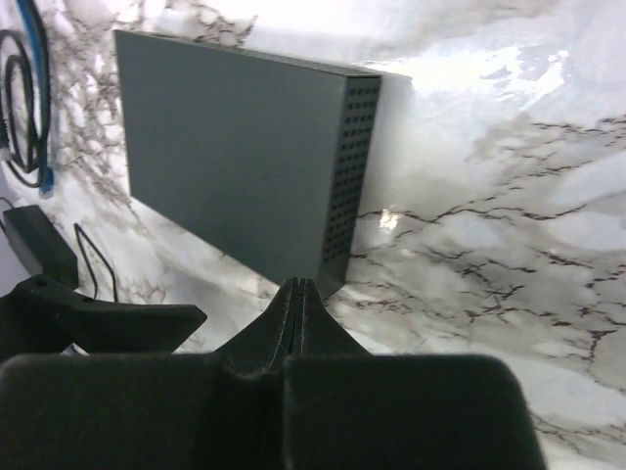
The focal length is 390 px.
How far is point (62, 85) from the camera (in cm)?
32.6
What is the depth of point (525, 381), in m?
0.148
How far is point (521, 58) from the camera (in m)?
0.117
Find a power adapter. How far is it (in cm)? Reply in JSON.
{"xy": [40, 247], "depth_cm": 43.0}
